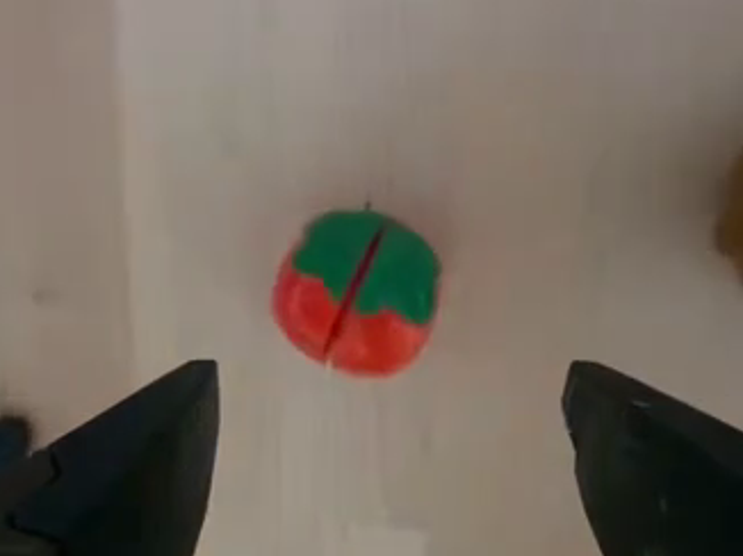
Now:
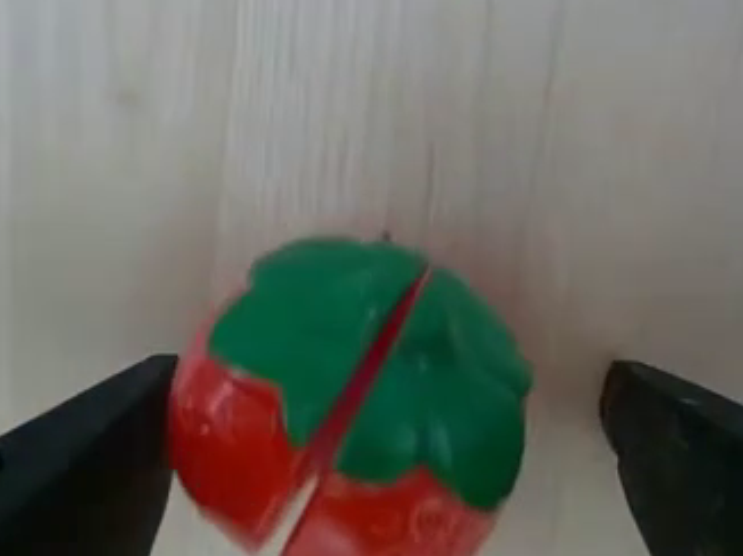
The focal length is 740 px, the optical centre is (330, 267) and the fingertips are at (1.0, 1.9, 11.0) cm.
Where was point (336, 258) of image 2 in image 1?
[344, 221]
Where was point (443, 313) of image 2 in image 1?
[395, 247]
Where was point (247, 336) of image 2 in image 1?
[307, 260]
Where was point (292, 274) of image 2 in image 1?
[325, 231]
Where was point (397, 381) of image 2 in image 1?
[375, 278]
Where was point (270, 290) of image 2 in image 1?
[315, 237]
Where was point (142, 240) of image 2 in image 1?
[240, 218]
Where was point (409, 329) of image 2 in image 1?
[379, 255]
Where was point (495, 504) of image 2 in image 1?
[426, 322]
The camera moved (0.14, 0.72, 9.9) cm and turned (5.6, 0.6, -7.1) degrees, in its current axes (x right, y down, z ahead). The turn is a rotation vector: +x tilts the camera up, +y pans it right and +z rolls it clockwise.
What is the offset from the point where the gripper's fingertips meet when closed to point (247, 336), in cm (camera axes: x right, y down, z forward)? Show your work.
Match in image 1: (307, 260)
Lens distortion: small
Corrected for the turn = (307, 260) rotated by (-5.6, -0.6, 7.1) degrees = (296, 329)
Parallax in x = 296 - 247 = 49 px
Pixels from centre = 296 - 330 = -34 px
Depth = (focal length * move right - pixels from centre * move ahead) / parallax = (740 * 0.14 - (-34) * 9.9) / 49 = (103.6 - (-336.6)) / 49 = 440.2 / 49 = 9.0 cm
Right of the camera = (x - centre x) * depth / focal length = (247 - 330) * 9.0 / 740 = -1.0 cm
Down from the camera = (y - centre y) * depth / focal length = (336 - 267) * 9.0 / 740 = 0.8 cm
Offset = (right, down, depth) - fingertips = (-1.0, 0.8, 9.0) - (1.0, 1.9, 11.0) = (-2.0, -1.1, -2.0) cm
Between the fingers? maybe
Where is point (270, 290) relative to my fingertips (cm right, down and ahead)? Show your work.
Match in image 1: (315, 237)
Lens distortion: small
Corrected for the turn = (315, 237) rotated by (-5.6, -0.6, 7.1) degrees = (307, 307)
Parallax in x = 307 - 270 = 37 px
Pixels from centre = 307 - 330 = -23 px
Depth = (focal length * move right - pixels from centre * move ahead) / parallax = (740 * 0.14 - (-23) * 9.9) / 37 = (103.6 - (-227.7)) / 37 = 331.3 / 37 = 9.0 cm
Right of the camera = (x - centre x) * depth / focal length = (270 - 330) * 9.0 / 740 = -0.7 cm
Down from the camera = (y - centre y) * depth / focal length = (290 - 267) * 9.0 / 740 = 0.3 cm
Offset = (right, down, depth) - fingertips = (-0.7, 0.3, 9.0) - (1.0, 1.9, 11.0) = (-1.7, -1.6, -2.0) cm
Between the fingers? no
